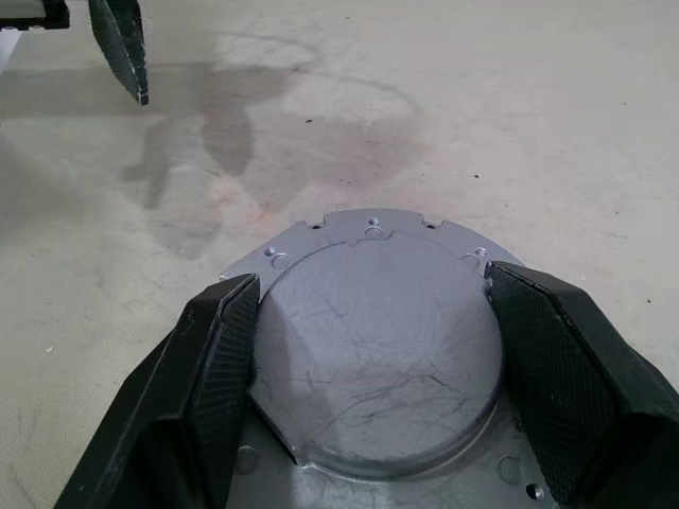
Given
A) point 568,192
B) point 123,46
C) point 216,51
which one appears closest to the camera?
point 123,46

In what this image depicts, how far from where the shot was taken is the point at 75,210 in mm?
170

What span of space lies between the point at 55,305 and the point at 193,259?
46mm

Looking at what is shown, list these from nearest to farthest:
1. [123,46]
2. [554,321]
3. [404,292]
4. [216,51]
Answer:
[554,321], [404,292], [123,46], [216,51]

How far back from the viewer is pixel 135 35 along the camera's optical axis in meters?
0.149

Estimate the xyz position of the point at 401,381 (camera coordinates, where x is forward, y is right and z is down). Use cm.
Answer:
(8.4, 1.4, 2.6)

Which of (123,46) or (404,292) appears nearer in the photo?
(404,292)

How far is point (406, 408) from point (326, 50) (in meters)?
0.253

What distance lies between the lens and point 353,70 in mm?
254

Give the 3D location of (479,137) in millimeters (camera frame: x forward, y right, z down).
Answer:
(202, 70, -57)

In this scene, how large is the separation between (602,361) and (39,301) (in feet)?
0.511

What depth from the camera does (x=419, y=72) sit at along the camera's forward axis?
0.821 ft

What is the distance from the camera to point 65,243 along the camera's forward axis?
0.156m

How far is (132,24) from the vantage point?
5.85 inches

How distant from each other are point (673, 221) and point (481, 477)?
0.143 metres

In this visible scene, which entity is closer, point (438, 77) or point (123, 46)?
point (123, 46)

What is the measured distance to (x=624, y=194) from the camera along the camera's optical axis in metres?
0.169

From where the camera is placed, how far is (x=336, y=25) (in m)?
0.297

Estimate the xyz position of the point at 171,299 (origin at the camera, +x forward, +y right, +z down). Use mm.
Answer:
(138, -54, 15)

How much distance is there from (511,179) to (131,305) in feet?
0.514

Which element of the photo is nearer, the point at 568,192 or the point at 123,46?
the point at 123,46

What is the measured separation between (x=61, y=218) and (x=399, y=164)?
143 mm

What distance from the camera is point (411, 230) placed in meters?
0.116
